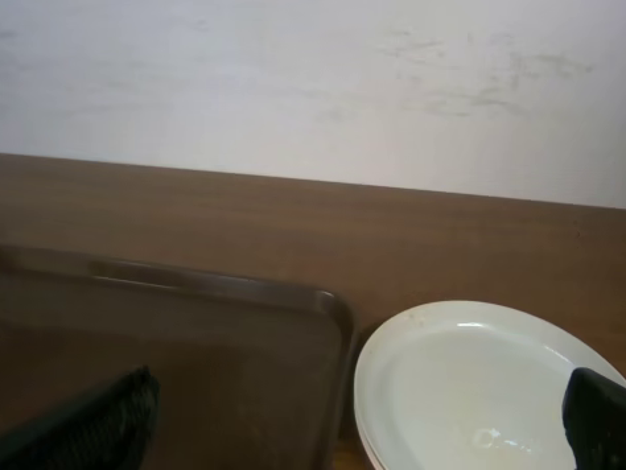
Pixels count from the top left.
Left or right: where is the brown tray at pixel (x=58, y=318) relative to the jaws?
left
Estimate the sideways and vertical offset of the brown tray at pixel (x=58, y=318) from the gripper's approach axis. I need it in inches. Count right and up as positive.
(-9.7, -5.5)
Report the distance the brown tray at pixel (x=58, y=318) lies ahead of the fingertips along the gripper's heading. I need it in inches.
8.4
